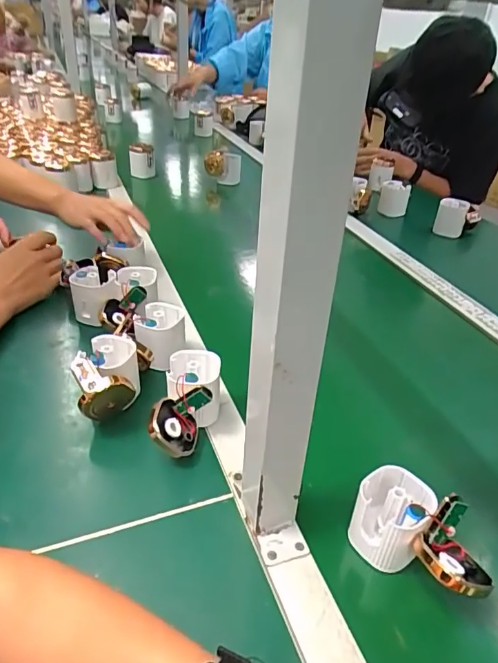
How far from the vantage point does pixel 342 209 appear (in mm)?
280

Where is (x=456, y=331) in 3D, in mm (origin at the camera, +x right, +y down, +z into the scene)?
(324, 1, 760)

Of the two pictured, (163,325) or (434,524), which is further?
(163,325)

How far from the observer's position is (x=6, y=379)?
588 mm

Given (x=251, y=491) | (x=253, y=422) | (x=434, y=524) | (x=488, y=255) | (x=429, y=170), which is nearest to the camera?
(x=434, y=524)

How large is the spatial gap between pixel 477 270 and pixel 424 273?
212mm

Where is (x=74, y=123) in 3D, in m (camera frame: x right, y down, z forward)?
(-0.518, -0.618, 1.451)

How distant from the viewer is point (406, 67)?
3.952 ft

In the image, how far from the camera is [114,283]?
2.161 ft

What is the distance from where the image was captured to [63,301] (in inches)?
28.74

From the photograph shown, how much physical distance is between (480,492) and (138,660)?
391mm

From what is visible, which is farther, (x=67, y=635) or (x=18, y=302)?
(x=18, y=302)

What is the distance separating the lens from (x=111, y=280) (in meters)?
0.664

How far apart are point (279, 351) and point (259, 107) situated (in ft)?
6.163

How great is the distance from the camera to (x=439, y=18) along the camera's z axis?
3.699ft

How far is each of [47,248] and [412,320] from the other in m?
0.586

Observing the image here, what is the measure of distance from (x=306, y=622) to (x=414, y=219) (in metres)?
0.913

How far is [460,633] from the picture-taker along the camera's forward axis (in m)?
0.405

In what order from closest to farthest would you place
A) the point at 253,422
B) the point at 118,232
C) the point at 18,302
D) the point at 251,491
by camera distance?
the point at 251,491, the point at 253,422, the point at 18,302, the point at 118,232

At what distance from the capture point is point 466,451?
1.815ft

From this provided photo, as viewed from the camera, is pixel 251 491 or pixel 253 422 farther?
pixel 253 422

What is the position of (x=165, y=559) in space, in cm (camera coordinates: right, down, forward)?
(-7.2, 19.7, 42.1)

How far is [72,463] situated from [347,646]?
0.963ft
